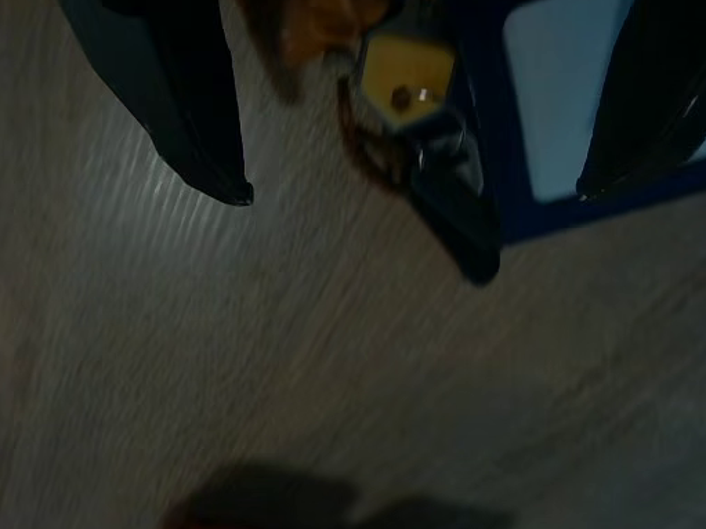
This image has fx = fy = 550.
How much greater is the camera distance to point x=107, y=449 than to the keys near x=390, y=97? Answer: 8.7 centimeters
checking depth order, point x=632, y=271 or point x=463, y=449 nearer the camera? Answer: point x=632, y=271
Depth to point x=354, y=111, please. Answer: 13.0 centimeters
camera to point x=268, y=363 distance pls Answer: 18.2 centimeters
I need to know: is point x=652, y=511 over 40 centimeters from the camera? Write 1 for yes and 0 for no. Answer: 0
Give me the direct distance from point x=354, y=111 to the keys near x=390, y=97. Answer: 1.3 centimeters
